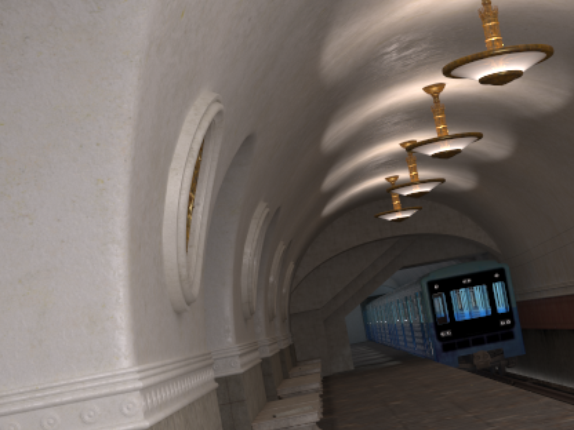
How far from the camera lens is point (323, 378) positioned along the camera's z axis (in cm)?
2997

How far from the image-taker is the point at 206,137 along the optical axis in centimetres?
717

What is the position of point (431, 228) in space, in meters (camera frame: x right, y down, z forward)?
(3.52, 0.32, 29.77)

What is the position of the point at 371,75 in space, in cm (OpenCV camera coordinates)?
(92, -152, 1324)

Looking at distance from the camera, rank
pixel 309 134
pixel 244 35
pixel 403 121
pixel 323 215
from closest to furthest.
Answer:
pixel 244 35 < pixel 309 134 < pixel 403 121 < pixel 323 215

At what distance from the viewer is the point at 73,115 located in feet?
16.6

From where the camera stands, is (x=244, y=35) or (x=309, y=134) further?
(x=309, y=134)

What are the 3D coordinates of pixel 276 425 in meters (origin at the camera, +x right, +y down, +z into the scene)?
(-0.08, 1.90, 11.17)

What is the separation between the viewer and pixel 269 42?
8.11 m

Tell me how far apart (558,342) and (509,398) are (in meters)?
12.0

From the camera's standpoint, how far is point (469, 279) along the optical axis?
94.7ft

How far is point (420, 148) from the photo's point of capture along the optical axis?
15292 millimetres

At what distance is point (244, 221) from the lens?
38.2 ft

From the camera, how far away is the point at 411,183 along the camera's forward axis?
19.8 meters

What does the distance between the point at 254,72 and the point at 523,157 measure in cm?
1247

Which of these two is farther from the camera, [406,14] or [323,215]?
[323,215]

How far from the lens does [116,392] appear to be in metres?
5.17

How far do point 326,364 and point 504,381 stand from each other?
4533mm

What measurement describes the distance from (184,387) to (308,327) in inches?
973

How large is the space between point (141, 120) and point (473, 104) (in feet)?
40.4

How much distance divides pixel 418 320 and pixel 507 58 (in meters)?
21.8

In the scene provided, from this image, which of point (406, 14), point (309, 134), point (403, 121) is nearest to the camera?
point (406, 14)

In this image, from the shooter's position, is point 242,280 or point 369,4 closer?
point 369,4
